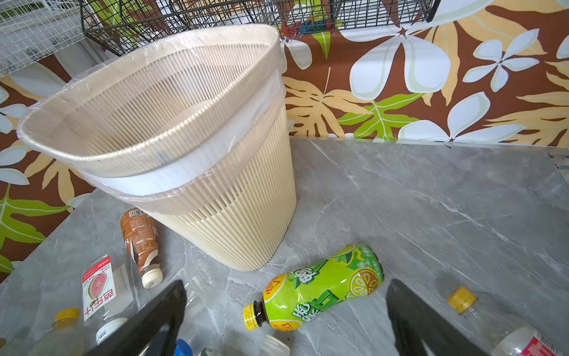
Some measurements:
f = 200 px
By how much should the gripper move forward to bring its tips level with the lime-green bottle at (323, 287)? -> 12.1 cm
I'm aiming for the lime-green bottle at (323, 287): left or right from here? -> right
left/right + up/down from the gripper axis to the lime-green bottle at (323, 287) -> right by 5.4 cm, down by 16.2 cm
